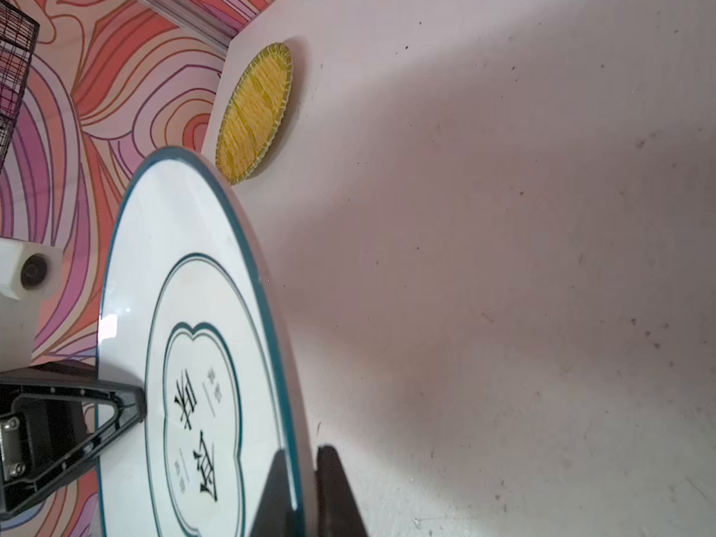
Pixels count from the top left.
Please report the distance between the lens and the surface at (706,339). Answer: around 17.3 cm
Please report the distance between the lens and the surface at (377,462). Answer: around 26.4 cm
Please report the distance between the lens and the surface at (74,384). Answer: around 19.2 cm
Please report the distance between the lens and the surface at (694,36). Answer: around 19.6 cm
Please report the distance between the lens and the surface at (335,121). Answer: around 38.4 cm
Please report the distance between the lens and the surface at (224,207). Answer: around 10.6 cm
